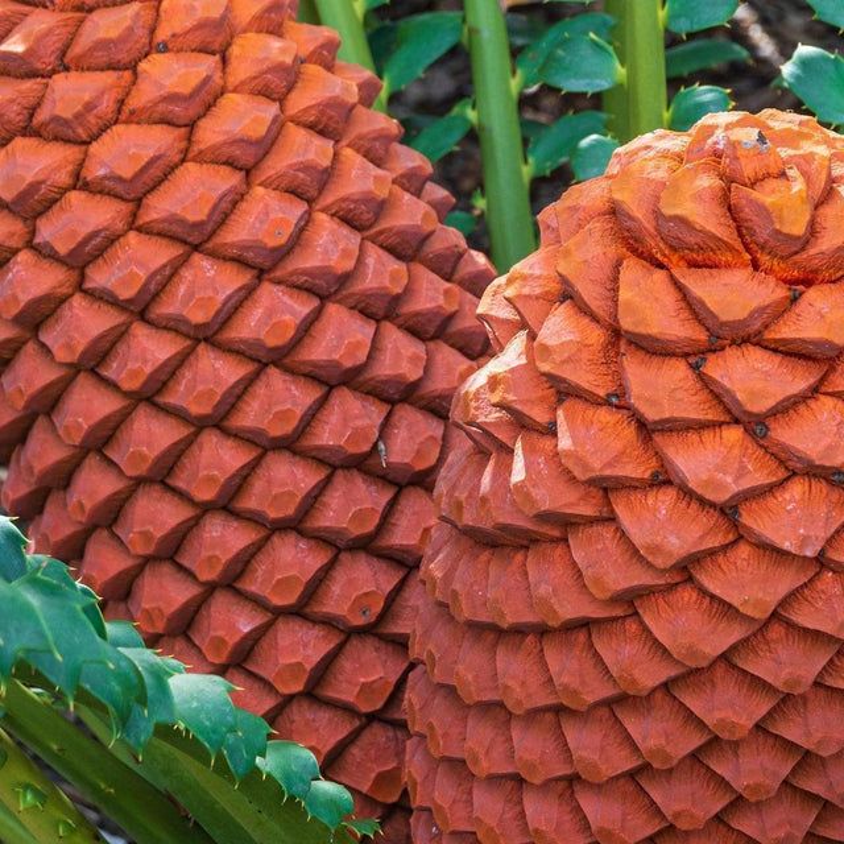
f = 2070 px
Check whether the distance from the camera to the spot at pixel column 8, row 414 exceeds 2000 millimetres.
no

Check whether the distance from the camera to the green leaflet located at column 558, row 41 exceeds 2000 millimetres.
no

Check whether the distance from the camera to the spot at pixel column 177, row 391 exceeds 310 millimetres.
yes

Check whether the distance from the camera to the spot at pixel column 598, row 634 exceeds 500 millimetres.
yes

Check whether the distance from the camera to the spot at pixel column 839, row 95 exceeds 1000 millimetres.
no

